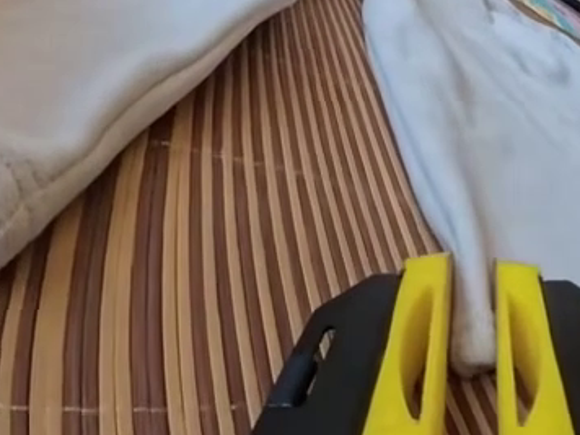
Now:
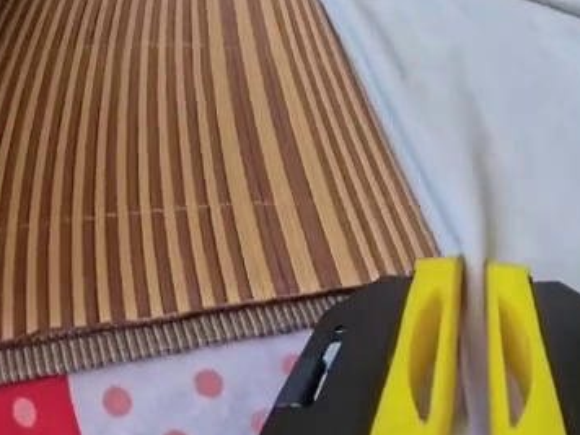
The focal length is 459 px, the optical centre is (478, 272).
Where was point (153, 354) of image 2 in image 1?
out of view
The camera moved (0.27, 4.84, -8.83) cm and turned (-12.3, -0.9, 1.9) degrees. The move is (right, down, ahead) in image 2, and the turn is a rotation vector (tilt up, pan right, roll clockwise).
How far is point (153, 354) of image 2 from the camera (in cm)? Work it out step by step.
Match in image 1: out of view, so can't triangulate
Estimated depth ≈ 14.4 cm
